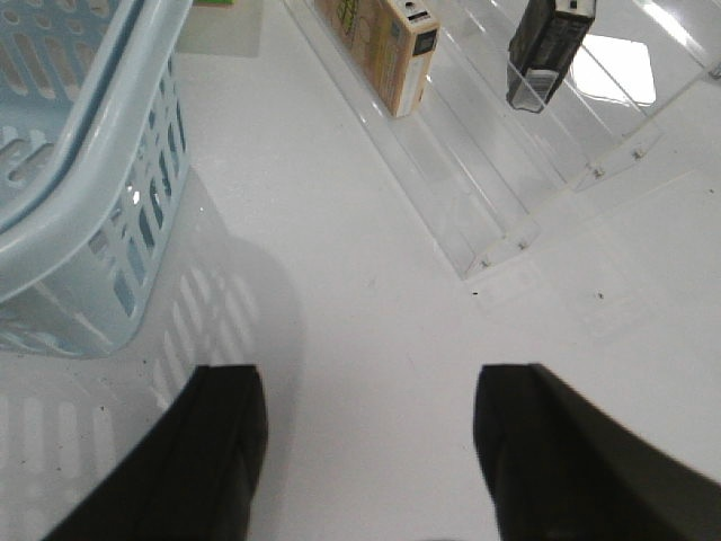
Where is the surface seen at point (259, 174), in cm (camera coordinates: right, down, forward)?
(-7.1, -6.1, 40.6)

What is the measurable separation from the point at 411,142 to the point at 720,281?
243 mm

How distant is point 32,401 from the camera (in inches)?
12.73

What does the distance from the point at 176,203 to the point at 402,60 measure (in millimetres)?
182

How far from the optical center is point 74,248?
183mm

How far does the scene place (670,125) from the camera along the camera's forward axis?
46.1 cm

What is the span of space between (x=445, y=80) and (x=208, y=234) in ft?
0.766

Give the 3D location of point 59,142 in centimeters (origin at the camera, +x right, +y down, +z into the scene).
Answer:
(-9.8, -3.8, 18.4)

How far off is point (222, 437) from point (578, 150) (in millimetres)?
419

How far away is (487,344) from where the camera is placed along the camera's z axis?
362mm

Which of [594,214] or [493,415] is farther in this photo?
[594,214]

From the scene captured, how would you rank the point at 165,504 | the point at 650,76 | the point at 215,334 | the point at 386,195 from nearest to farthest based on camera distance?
the point at 165,504
the point at 215,334
the point at 386,195
the point at 650,76

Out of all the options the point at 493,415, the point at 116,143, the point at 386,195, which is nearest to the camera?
the point at 493,415

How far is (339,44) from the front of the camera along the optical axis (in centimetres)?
46.5

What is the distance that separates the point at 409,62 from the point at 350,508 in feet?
0.939

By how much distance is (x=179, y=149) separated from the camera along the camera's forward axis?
0.353 m

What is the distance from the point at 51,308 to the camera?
0.236 m

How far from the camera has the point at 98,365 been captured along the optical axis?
0.335 m

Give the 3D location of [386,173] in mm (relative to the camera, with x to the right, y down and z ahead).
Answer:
(23, -63, 416)

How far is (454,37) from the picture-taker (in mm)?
483

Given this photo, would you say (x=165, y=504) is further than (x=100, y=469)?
No

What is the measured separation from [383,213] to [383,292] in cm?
6.2
